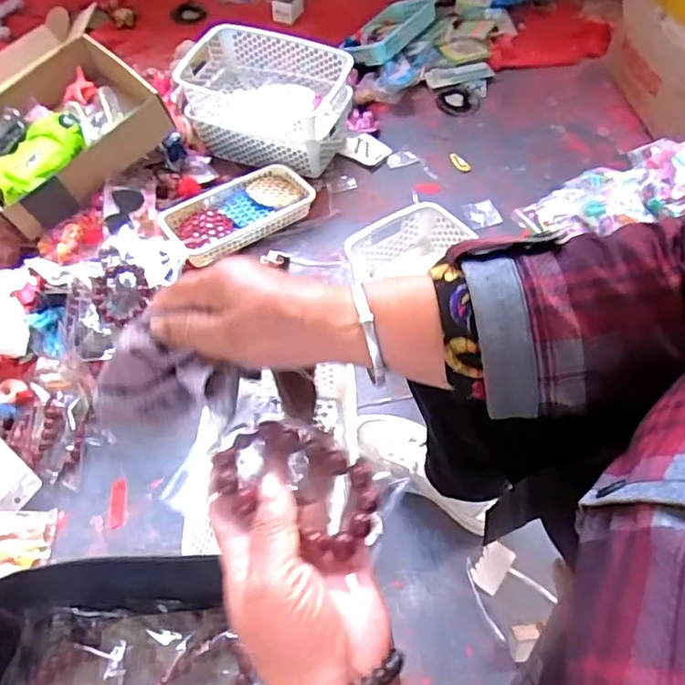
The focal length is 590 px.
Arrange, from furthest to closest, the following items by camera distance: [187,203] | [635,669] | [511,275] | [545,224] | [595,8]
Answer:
1. [595,8]
2. [187,203]
3. [545,224]
4. [511,275]
5. [635,669]

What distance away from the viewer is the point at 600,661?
0.749ft

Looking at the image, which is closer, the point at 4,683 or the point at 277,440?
the point at 277,440

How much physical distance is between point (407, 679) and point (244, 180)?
33.88 inches

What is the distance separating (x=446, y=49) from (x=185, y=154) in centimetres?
68.9

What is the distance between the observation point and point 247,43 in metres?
1.169

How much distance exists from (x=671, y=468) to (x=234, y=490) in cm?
21.2

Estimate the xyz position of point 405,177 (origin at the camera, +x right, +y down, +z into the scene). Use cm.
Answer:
(12.9, -33.4, 119.8)

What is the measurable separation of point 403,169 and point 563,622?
1001 millimetres

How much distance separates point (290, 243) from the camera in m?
1.067

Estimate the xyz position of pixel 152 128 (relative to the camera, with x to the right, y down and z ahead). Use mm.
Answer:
(-341, -383, 1058)

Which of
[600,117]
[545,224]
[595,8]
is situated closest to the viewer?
[545,224]

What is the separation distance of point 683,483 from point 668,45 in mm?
1245

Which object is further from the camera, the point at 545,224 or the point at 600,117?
the point at 600,117

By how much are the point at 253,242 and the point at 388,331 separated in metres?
0.785

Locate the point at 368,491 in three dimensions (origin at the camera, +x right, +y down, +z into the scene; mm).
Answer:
(15, 84, 332)

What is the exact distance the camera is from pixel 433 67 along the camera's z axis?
4.506ft

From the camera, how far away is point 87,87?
3.710 ft

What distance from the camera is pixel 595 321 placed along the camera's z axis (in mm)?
320

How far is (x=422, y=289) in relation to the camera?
335mm

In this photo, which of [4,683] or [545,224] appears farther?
[545,224]

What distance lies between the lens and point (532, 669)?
390 millimetres

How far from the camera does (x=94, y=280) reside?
32.10 inches
